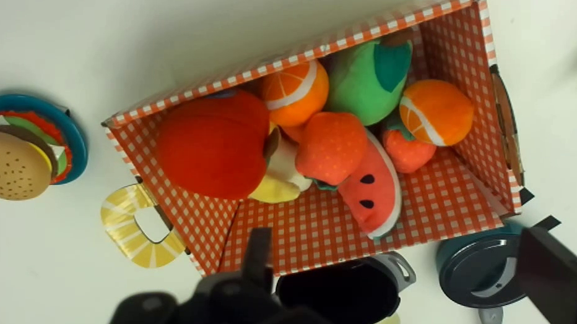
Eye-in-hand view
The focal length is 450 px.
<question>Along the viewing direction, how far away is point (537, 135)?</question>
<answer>0.430m</answer>
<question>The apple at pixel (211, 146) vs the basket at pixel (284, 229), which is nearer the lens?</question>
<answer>The apple</answer>
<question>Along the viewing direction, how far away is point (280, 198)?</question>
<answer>0.390m</answer>
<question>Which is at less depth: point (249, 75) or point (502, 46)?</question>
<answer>Point (249, 75)</answer>
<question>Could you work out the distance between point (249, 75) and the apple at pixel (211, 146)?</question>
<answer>0.052m</answer>
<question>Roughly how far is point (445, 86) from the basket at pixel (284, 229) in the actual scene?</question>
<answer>0.196m</answer>
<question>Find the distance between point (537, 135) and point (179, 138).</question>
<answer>0.337m</answer>
